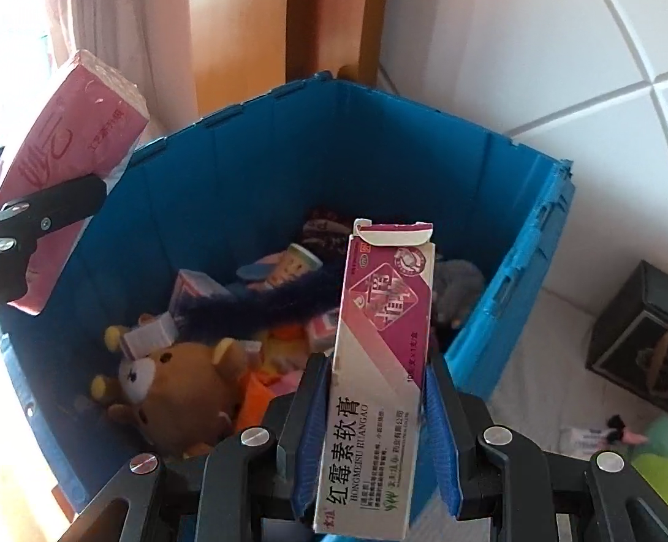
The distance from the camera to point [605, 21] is 13.0 inches.
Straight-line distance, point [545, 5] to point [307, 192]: 19.0 inches.
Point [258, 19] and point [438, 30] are 11.9 inches apart.
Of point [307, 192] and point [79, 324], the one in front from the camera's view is point [79, 324].
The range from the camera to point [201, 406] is 12.9 inches.
